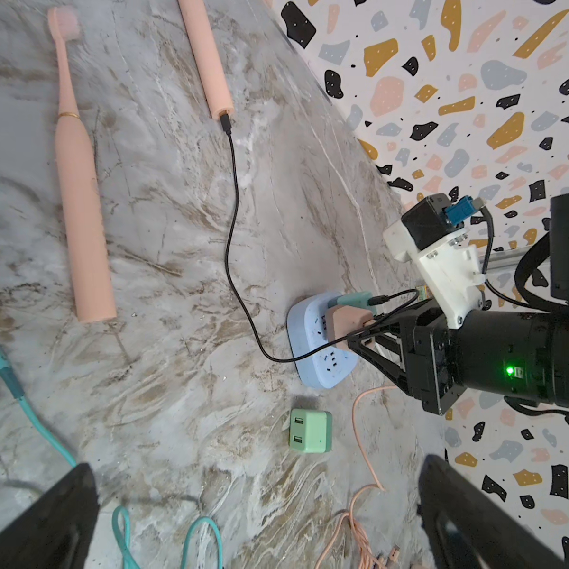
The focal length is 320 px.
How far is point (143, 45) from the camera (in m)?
0.29
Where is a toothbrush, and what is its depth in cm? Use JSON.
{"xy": [95, 303], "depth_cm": 21.7}
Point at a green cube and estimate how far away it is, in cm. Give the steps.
Location: (310, 423)
Opposite edges: (289, 430), (331, 432)
Apparent span = √((331 − 289)² + (432 − 430)²) = 42 px
Real span ≈ 4.7 cm
Distance from the camera = focal length × real span ÷ apparent span = 320 × 4.7 ÷ 42 = 35.8 cm
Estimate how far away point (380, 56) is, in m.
0.48
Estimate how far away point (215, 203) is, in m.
0.32
